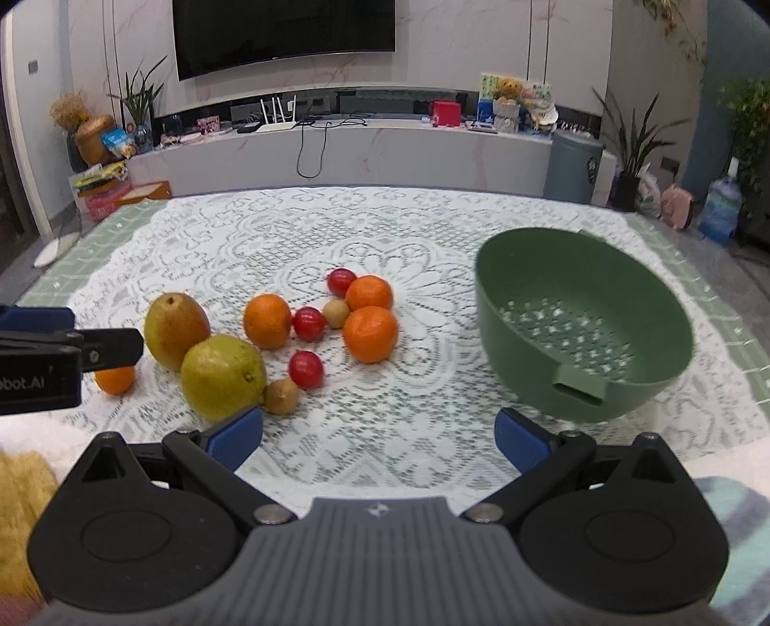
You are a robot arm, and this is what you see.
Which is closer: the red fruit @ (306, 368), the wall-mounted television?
The red fruit.
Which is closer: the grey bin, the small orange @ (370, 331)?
The small orange.
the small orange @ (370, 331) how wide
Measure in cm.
4.4 cm.
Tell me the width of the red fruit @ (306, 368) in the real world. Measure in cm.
2.8 cm.
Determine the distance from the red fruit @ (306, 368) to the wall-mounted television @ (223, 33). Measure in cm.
204.9 cm.
